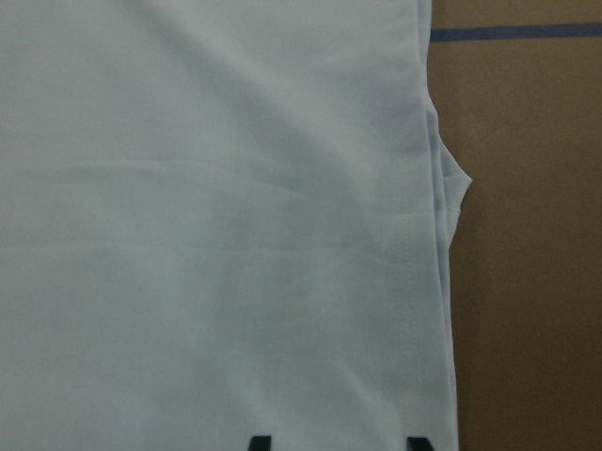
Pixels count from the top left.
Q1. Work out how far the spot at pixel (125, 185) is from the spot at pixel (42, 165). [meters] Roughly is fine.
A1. 0.07m

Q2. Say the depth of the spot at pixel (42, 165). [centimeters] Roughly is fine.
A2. 29cm

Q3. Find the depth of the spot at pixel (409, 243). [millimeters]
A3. 221mm

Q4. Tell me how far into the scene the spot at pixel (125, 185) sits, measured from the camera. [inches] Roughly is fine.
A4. 11in

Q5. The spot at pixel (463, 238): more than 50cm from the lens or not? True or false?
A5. false

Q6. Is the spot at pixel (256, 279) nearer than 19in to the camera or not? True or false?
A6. true

